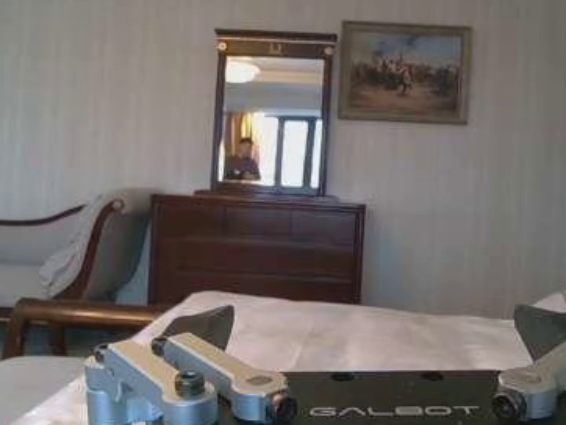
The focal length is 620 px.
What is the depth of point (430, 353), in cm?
131.8
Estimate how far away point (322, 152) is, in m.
3.616
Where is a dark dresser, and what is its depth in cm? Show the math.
Position in the image: (288, 247)
Edges: (152, 250), (361, 250)
Size in pixels = 361 - 152 = 209 px
Physical size ~ 108.0 cm
Distance from the camera = focal length * physical size / size in pixels = 620 * 108.0 / 209 = 320.4 cm
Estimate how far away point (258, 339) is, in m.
1.326
